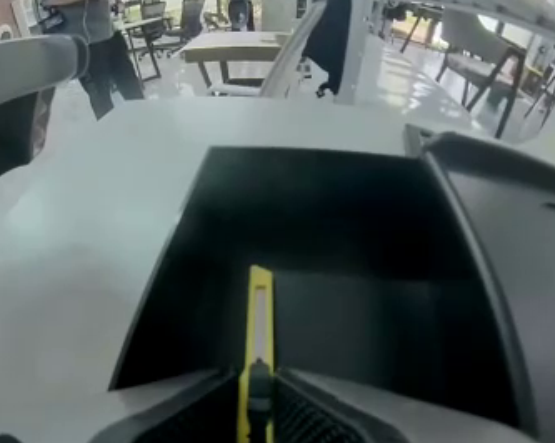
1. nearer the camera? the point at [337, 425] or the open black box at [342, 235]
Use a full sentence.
Between the point at [337, 425] and the open black box at [342, 235], the lens is nearest to the point at [337, 425].
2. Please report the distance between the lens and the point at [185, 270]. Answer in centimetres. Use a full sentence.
The point at [185, 270] is at a depth of 11.2 centimetres.
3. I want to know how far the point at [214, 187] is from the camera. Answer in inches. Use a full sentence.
In camera coordinates, the point at [214, 187] has a depth of 5.8 inches.
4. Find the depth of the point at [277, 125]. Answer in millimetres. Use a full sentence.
The distance between the lens and the point at [277, 125] is 286 millimetres.
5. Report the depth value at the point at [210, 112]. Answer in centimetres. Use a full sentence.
The distance from the camera to the point at [210, 112] is 31.2 centimetres.
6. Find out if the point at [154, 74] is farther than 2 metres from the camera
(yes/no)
Yes.
